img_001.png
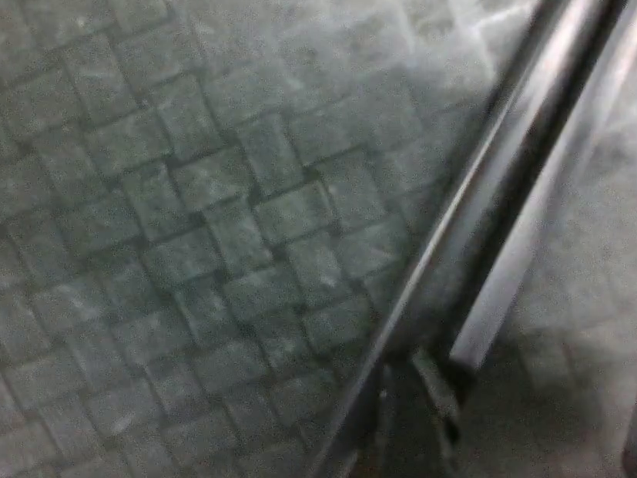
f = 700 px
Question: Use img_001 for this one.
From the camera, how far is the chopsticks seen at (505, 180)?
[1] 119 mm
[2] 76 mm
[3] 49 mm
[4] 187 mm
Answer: [1] 119 mm

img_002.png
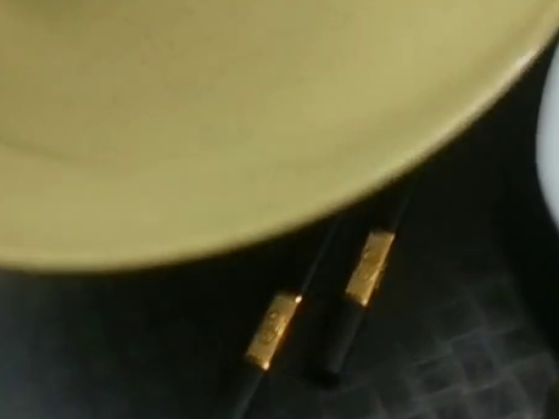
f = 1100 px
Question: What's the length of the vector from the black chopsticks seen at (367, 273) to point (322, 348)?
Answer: 23 mm

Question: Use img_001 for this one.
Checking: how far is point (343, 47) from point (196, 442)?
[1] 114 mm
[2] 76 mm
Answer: [2] 76 mm

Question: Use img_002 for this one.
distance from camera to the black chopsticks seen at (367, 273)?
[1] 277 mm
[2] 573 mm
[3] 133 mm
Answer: [1] 277 mm

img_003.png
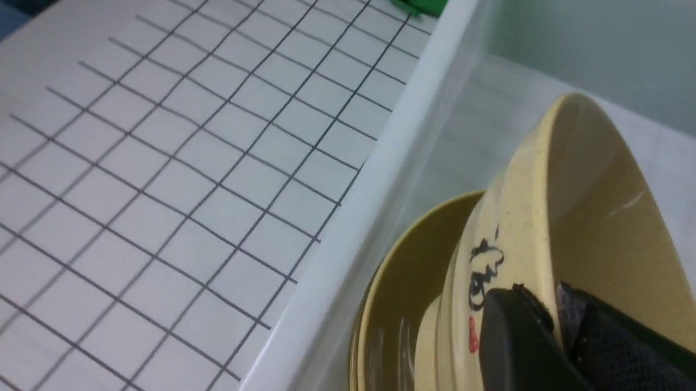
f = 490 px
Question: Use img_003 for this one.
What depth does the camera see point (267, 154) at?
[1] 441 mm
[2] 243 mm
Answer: [1] 441 mm

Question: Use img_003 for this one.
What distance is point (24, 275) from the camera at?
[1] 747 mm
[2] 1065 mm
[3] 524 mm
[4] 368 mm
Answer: [4] 368 mm

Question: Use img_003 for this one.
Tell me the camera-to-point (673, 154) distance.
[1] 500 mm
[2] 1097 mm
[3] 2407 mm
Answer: [1] 500 mm

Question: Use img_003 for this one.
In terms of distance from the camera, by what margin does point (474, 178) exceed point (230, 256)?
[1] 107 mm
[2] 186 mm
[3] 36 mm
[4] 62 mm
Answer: [4] 62 mm

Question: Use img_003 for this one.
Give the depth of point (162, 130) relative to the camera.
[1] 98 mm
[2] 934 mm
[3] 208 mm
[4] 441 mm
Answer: [4] 441 mm

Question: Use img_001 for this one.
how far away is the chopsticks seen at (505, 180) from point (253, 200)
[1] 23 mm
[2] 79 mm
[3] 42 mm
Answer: [3] 42 mm

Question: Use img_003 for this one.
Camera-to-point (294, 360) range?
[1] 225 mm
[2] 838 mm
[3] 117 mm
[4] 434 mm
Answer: [1] 225 mm

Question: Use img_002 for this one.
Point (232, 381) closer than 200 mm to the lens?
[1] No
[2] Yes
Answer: [1] No

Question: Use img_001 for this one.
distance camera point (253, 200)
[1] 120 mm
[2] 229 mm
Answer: [1] 120 mm

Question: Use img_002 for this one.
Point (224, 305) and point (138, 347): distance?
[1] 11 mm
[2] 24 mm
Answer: [2] 24 mm

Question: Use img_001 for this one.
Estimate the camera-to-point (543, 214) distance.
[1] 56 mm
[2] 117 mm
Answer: [2] 117 mm

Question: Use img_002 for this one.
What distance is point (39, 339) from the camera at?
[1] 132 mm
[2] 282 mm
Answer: [2] 282 mm

